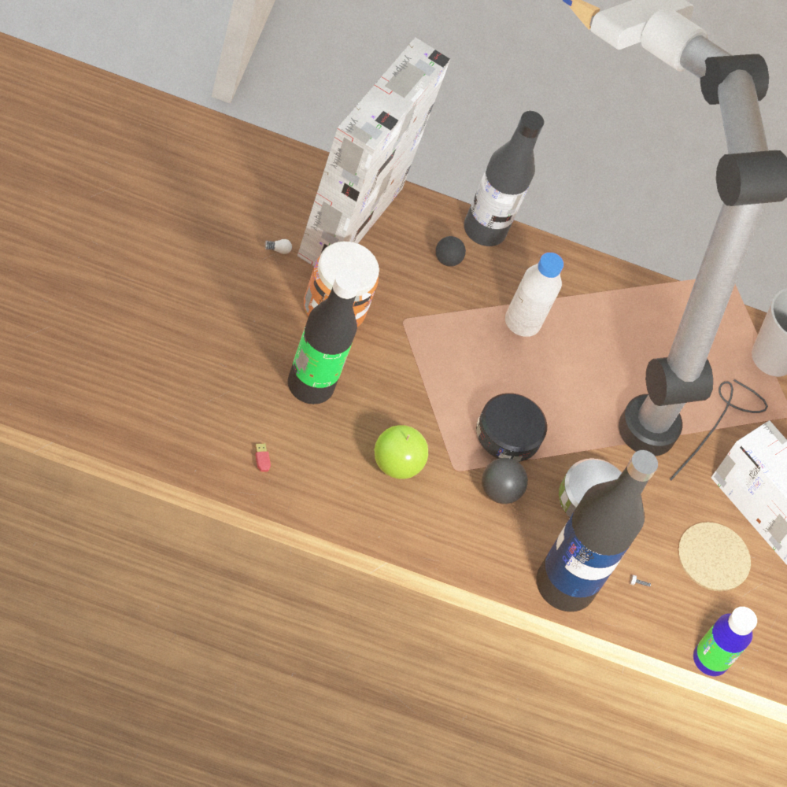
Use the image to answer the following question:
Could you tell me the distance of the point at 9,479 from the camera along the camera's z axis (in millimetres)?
2184

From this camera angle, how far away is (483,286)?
275.7cm

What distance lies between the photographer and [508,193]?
269.6cm

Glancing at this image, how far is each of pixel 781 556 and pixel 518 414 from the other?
1.235ft

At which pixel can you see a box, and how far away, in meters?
(374,150), 2.490 meters

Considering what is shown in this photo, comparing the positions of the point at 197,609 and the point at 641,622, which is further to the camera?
the point at 641,622

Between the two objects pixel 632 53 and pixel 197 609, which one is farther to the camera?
pixel 632 53

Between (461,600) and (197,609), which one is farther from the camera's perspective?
(197,609)

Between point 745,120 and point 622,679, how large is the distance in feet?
2.236

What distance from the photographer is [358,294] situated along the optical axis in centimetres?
259.9

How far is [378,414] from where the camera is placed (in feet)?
8.586

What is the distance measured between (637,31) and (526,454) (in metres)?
0.544

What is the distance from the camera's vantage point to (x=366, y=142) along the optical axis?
2.490m

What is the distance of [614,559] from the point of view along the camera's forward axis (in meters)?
2.420

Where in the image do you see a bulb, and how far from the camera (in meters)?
[278,245], 2.699 meters

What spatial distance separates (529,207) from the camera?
4073mm

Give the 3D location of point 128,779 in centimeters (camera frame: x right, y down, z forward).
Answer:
(-34.6, 50.4, 273.9)

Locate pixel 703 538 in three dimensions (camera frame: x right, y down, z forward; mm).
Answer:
(388, 181, 2622)

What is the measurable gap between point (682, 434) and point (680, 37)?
1.659 ft
